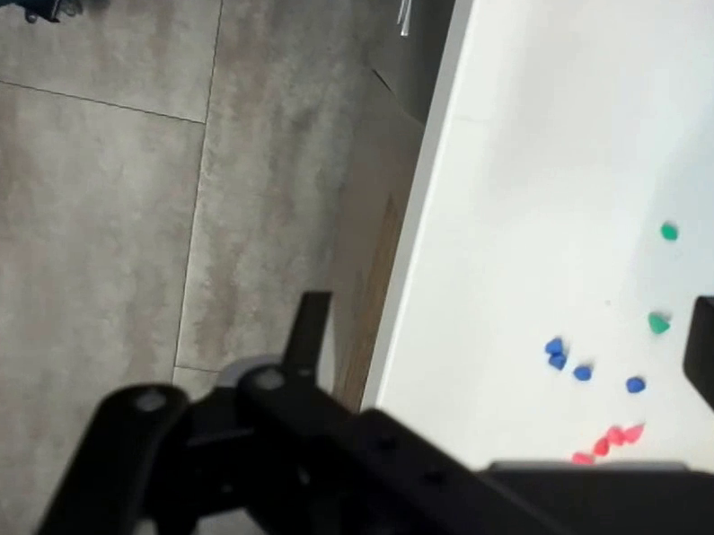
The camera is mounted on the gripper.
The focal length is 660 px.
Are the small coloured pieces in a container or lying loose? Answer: Lying loose
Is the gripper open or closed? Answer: The gripper is open, with its two fingers spread well apart.
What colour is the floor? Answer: Greyish brown
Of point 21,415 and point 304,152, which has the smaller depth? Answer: point 304,152
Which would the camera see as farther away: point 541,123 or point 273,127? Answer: point 273,127
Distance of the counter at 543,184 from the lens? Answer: 281 mm
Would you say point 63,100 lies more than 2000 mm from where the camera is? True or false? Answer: false
